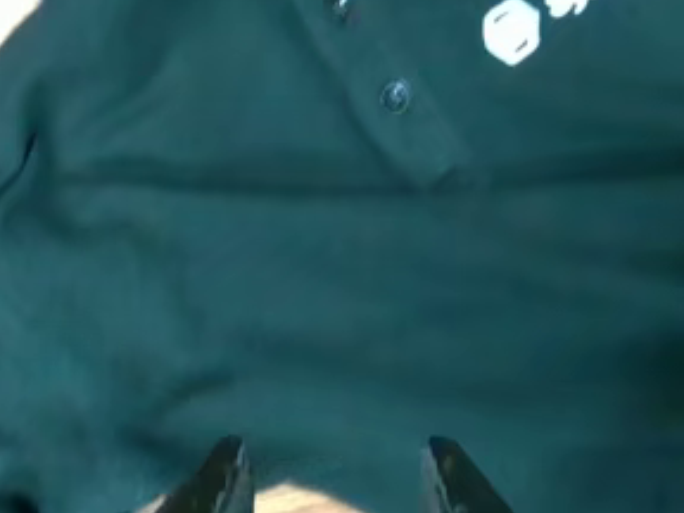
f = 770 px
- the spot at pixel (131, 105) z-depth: 26.5 cm
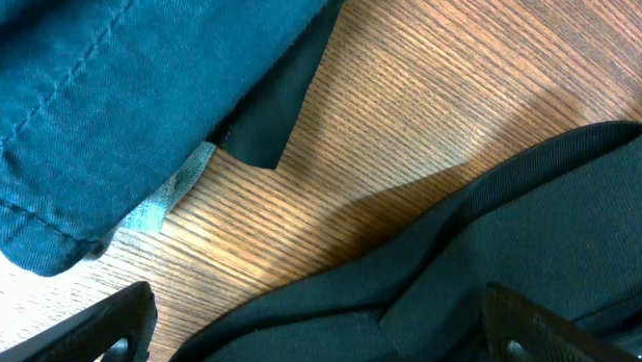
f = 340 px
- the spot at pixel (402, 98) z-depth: 12.3 cm
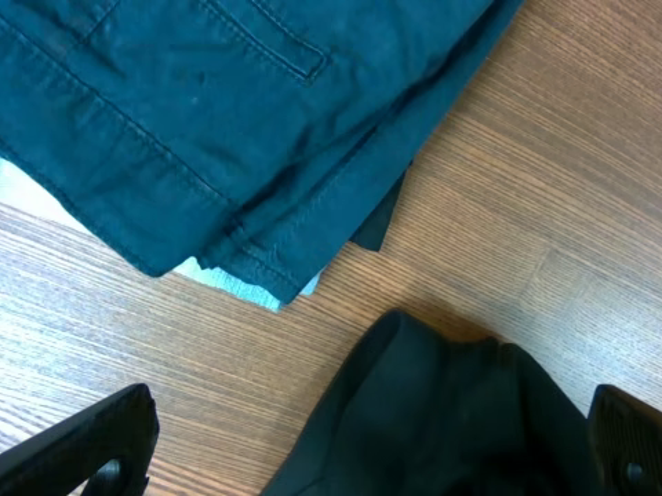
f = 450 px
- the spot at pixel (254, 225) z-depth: 18.8 cm
